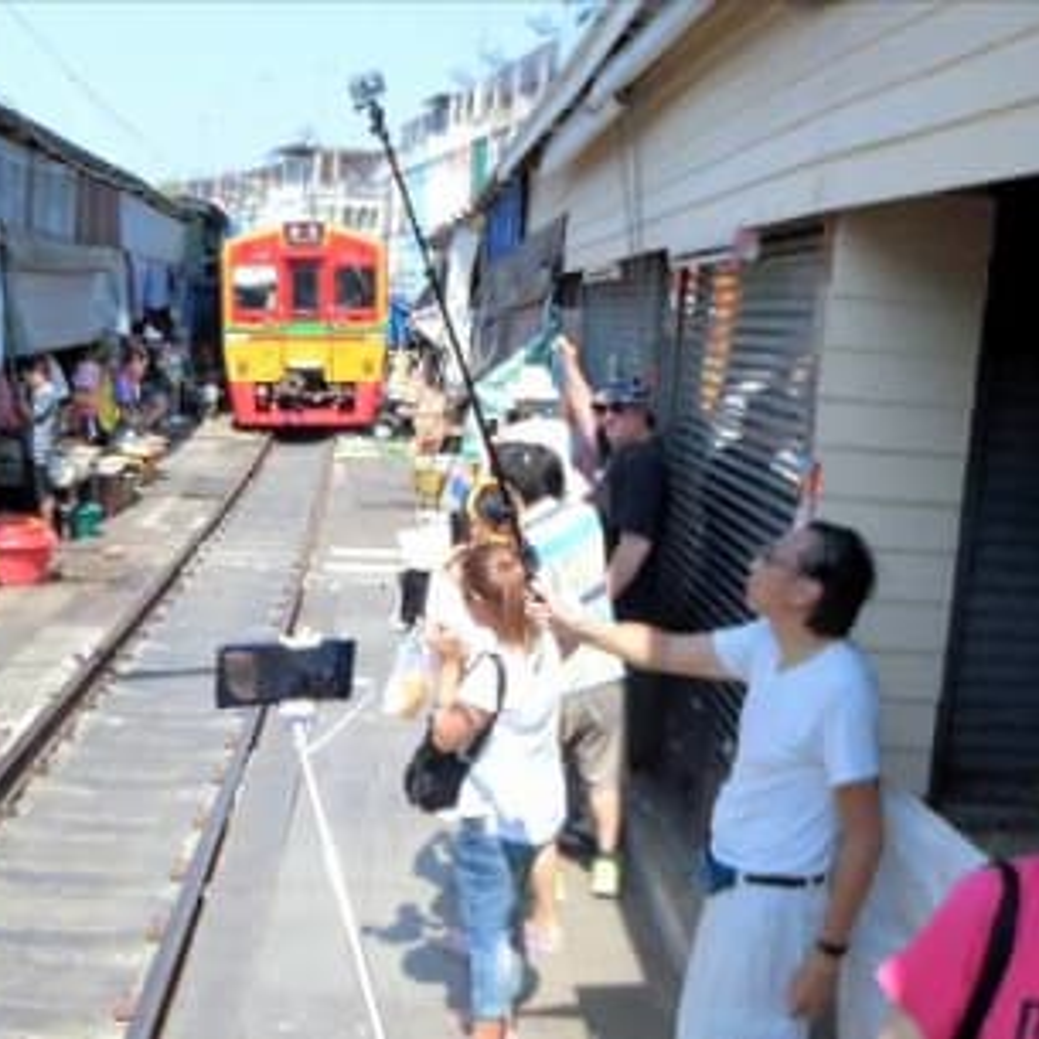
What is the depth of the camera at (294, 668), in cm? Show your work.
Edge pixels: (214, 674), (354, 667)
Physical size ≈ 40.0 cm
Apparent size = √((354 − 214)² + (674 − 667)²) = 140 px
Focal length ≈ 1770 px
Distance from the camera = focal length × physical size / apparent size = 1770 × 40.0 / 140 = 505.7 cm
